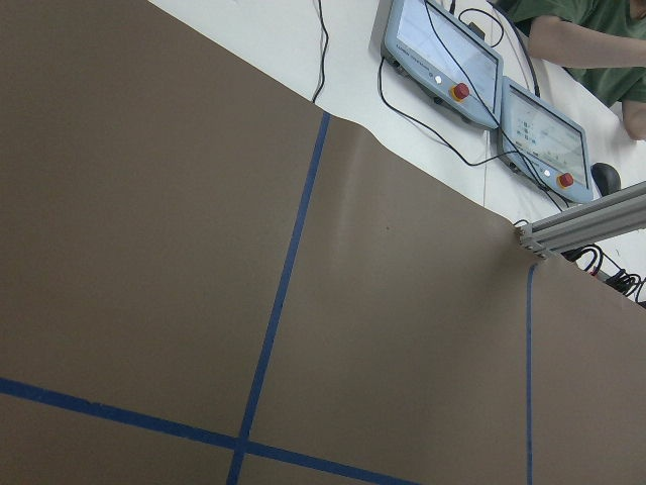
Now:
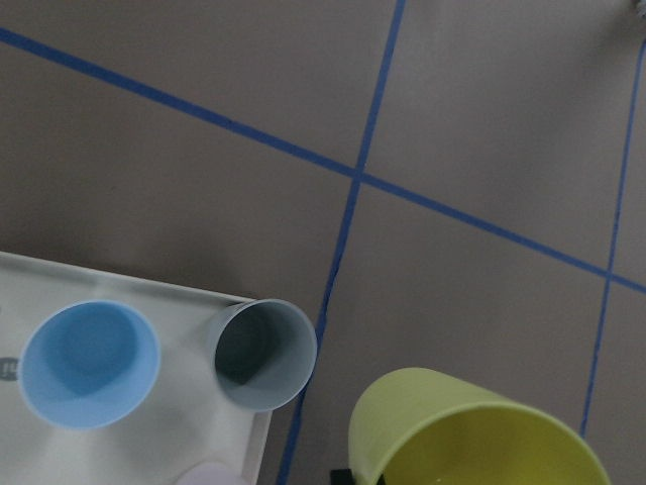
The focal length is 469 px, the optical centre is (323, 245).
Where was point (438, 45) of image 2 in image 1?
[330, 295]
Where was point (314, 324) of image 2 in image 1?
out of view
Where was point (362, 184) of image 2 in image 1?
[247, 455]
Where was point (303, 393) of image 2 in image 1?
out of view
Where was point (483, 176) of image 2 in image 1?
[383, 426]
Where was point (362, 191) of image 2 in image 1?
[247, 463]
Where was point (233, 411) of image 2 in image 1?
out of view
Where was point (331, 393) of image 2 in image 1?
out of view
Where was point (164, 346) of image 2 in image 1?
out of view
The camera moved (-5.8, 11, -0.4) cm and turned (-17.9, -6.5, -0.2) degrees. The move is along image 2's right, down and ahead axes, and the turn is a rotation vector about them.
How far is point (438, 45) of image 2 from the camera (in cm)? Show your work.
Match in image 1: (330, 295)
Lens distortion: small
Without the rotation = (330, 295) rotated by (17.9, 6.5, 0.2) degrees = (385, 147)
Disparity in y = 147 - 45 = 102 px
Pixels from centre = 147 - 245 = -98 px
Depth = (focal length · move down - pixels from centre · move ahead) / disparity = (469 · 11 - (-98) · (-0.4)) / 102 = (5159 - 39.2) / 102 = 5119.8 / 102 = 50.2 cm
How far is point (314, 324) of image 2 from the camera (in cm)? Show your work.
Match in image 1: out of view, so can't triangulate
Depth by eye ≈ 43.8 cm
